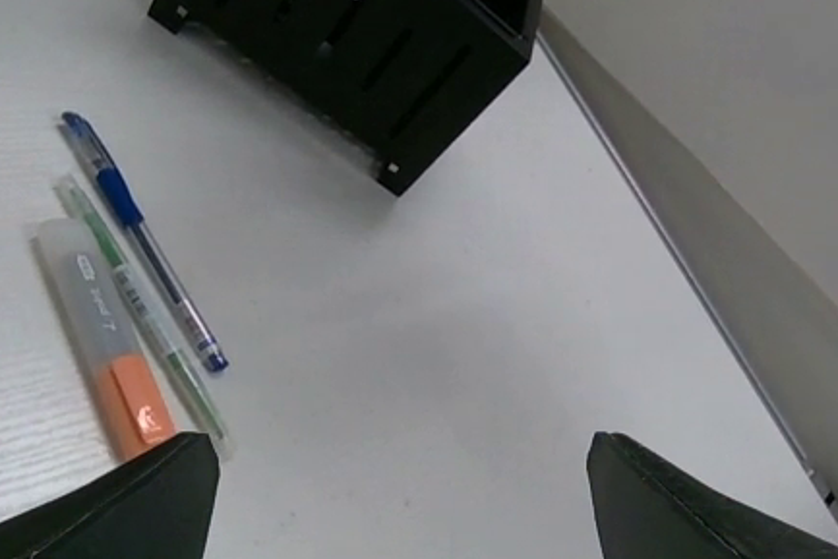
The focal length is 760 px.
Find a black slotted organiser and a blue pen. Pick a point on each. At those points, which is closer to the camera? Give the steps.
Black slotted organiser: pixel (391, 16), depth ≈ 41.4 cm
Blue pen: pixel (99, 165), depth ≈ 36.7 cm
Compare the depths: 36.7 < 41.4
Closer: blue pen
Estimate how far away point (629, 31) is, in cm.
76.7
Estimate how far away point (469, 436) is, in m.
0.44
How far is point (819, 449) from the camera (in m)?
0.75
